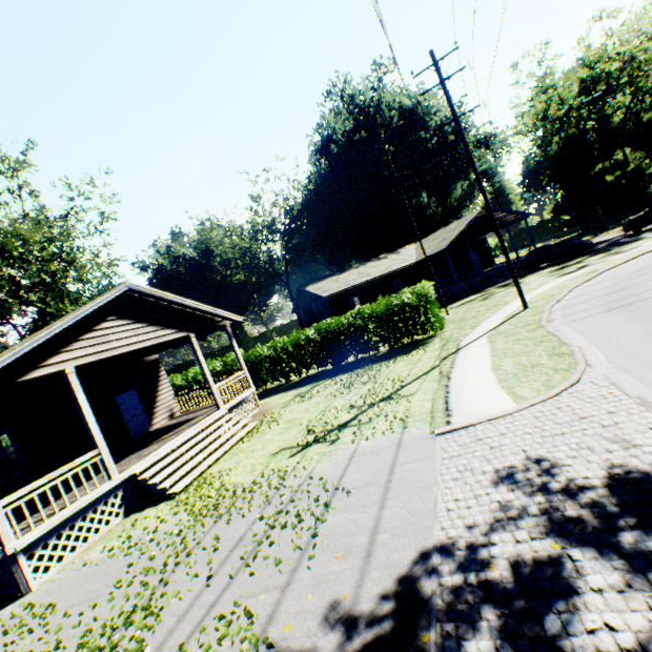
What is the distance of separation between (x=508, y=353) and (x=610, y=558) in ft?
24.4

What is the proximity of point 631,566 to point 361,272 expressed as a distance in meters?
31.3

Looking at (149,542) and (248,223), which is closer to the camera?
(149,542)

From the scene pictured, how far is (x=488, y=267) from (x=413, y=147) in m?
21.5

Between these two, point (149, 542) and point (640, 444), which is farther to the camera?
point (149, 542)

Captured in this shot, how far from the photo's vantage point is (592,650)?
2.68 m

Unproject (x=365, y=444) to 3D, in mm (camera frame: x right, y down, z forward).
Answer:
(939, 2827, 8063)

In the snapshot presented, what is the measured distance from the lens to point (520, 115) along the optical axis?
33.5m

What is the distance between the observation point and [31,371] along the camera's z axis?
338 inches

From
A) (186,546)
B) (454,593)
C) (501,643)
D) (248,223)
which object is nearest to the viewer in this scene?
(501,643)

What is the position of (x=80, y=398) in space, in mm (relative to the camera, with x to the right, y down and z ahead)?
(-6909, 2023, 9421)

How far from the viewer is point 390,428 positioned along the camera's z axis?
8285 mm

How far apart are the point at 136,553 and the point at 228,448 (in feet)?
16.3

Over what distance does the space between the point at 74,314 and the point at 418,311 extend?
46.1 feet

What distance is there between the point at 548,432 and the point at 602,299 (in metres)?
9.49

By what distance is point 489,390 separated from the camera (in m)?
8.06

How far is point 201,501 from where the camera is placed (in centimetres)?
838

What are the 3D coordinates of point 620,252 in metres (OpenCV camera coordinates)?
(17.03, -4.23, 19.54)

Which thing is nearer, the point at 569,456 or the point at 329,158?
the point at 569,456

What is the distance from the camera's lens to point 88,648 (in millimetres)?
4879

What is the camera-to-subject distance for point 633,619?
109 inches

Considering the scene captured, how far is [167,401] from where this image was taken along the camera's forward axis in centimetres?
1785

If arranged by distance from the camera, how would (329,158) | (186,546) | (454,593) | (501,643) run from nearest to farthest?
(501,643), (454,593), (186,546), (329,158)
